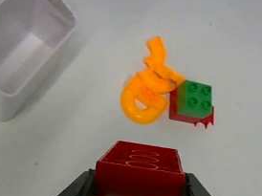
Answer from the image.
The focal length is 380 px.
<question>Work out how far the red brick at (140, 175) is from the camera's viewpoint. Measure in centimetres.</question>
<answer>13.6 cm</answer>
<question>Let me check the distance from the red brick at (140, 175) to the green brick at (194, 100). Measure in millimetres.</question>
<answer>256 mm</answer>
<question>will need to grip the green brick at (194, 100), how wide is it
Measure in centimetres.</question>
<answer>3.5 cm</answer>
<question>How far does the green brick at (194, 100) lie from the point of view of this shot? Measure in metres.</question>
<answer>0.382 m</answer>
